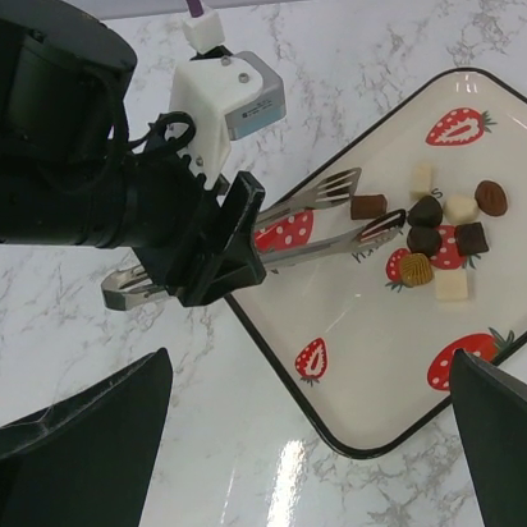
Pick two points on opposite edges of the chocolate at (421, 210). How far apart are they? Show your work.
True span ~ 3.2 cm
Edge pixels: (409, 210), (443, 212)
Span in the image = sqrt((443 - 409)**2 + (212 - 210)**2) = 34 px
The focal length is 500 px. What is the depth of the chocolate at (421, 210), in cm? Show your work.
Depth = focal length * true span / span in the image = 500 * 3.2 / 34 = 47.1 cm
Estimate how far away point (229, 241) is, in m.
0.32
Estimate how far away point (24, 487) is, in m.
0.07
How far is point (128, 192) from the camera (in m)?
0.28
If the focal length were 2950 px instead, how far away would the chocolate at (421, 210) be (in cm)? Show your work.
Depth = focal length * true span / span in the image = 2950 * 3.2 / 34 = 277.6 cm
